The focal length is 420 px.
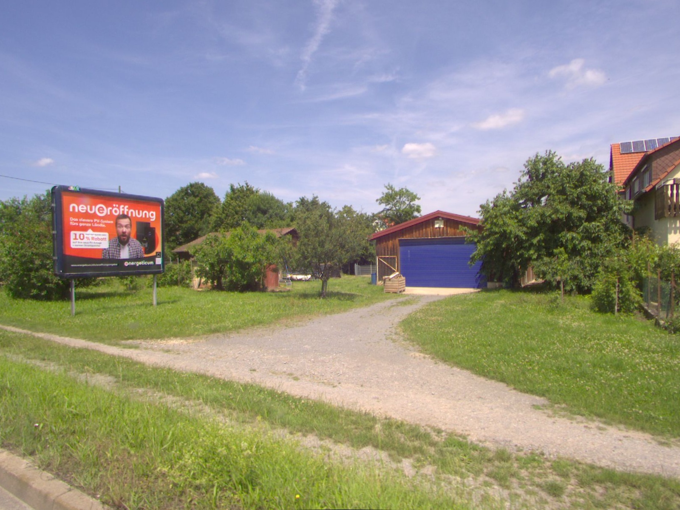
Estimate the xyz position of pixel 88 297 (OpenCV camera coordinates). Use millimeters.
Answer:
(-12298, 1994, 20434)

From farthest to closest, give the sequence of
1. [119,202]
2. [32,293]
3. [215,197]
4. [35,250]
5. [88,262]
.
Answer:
[215,197]
[32,293]
[35,250]
[119,202]
[88,262]

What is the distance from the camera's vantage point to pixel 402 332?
11.3m

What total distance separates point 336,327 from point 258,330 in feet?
7.50

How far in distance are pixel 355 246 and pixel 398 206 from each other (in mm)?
41629

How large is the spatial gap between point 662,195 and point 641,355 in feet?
38.1

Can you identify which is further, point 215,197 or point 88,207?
point 215,197

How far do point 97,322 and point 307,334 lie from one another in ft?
20.6

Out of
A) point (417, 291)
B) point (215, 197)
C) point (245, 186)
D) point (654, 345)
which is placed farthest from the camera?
point (215, 197)

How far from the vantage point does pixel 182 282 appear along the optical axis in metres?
27.6

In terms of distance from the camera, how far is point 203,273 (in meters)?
23.4

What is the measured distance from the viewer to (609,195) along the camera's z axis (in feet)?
63.6

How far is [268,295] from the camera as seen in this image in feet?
66.8

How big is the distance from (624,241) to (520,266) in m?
4.57

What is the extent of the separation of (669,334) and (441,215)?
18447mm

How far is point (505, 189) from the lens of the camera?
72.8 feet

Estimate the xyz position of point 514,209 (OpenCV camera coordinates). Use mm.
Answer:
(9192, -2324, 21993)

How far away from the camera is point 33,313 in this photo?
14011mm

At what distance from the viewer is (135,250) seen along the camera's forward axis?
15.4 metres

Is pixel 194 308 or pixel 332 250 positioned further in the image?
pixel 332 250

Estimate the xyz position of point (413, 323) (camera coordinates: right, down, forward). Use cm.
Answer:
(217, 192, 1220)

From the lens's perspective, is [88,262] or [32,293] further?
[32,293]

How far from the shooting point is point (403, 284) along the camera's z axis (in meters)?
26.5
